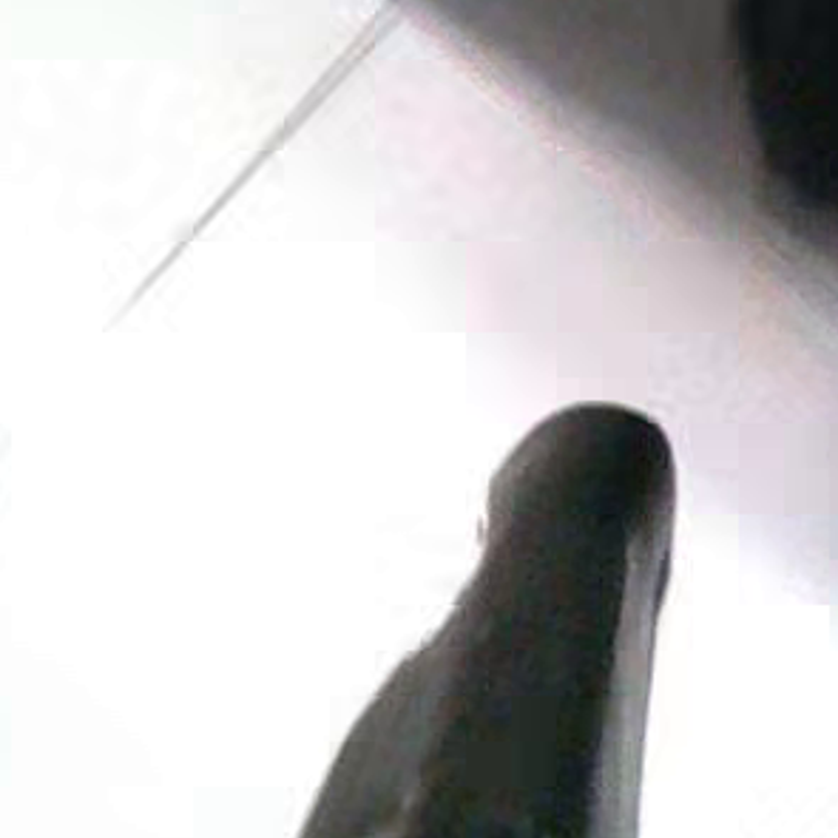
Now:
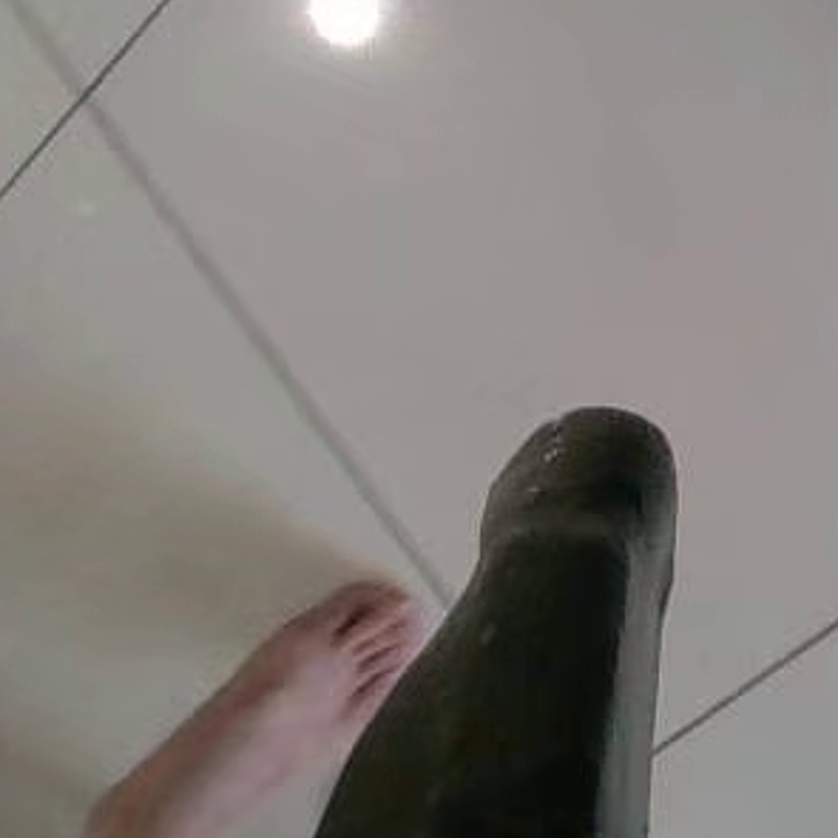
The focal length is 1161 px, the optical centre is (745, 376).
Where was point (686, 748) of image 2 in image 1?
out of view
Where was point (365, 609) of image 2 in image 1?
out of view
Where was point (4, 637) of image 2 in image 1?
out of view
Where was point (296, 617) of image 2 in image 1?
out of view
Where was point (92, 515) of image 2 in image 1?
out of view
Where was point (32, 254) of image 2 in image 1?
out of view
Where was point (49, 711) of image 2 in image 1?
out of view
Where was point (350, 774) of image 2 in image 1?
on the gripper
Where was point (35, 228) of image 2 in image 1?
out of view
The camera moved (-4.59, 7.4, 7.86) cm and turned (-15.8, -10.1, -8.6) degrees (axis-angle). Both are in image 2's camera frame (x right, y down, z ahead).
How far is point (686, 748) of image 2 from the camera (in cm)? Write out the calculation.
In image 1: out of view, so can't triangulate
Estimated depth ≈ 73.8 cm
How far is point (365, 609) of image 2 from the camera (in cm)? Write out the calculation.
In image 1: out of view, so can't triangulate
Estimated depth ≈ 75.8 cm
